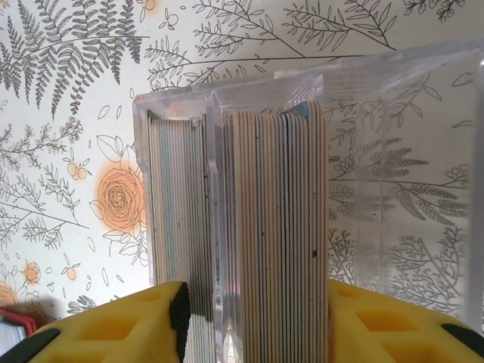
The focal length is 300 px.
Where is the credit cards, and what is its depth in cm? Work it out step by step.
Location: (276, 212)
Edge pixels: (227, 233), (324, 232)
Span in the image = √((324 − 227)² + (233 − 232)²) = 97 px
Physical span ≈ 2.5 cm
Depth = focal length × physical span / span in the image = 300 × 2.5 / 97 = 7.7 cm
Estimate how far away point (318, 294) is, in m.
0.071
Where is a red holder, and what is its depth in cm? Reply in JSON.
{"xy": [11, 322], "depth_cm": 23.0}
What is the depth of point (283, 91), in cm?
14.1
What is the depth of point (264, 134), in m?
0.072
